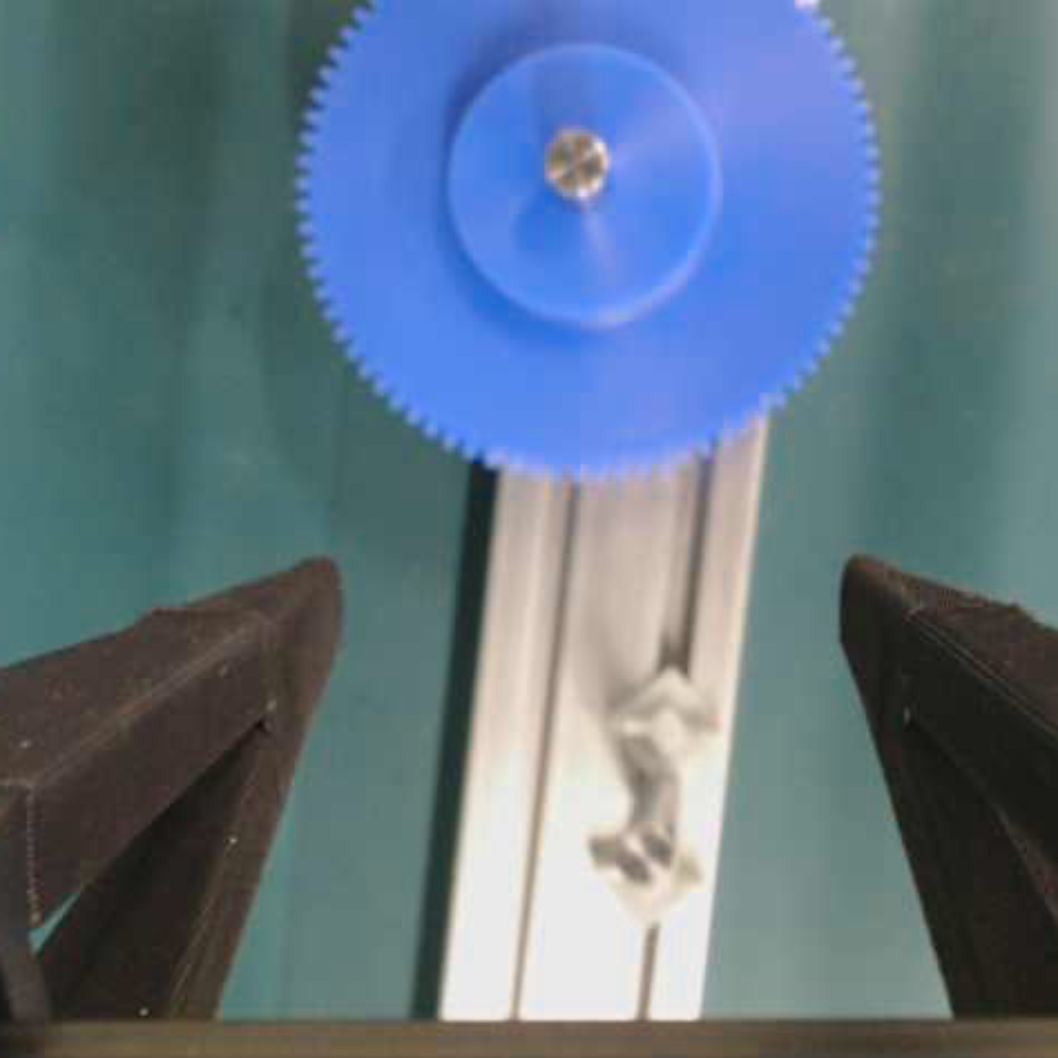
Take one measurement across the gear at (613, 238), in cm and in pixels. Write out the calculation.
Physical size ≈ 11.2 cm
Opposite edges: (304, 238), (873, 238)
Size in the image = 873 - 304 = 569 px
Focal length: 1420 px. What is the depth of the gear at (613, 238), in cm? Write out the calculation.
Depth = focal length × physical size / size in the image = 1420 × 11.2 / 569 = 28.0 cm
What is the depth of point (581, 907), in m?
0.316
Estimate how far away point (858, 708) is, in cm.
33.1
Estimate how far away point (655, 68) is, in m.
0.264
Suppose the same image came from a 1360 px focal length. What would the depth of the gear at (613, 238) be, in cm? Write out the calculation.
Depth = focal length × physical size / size in the image = 1360 × 11.2 / 569 = 26.8 cm
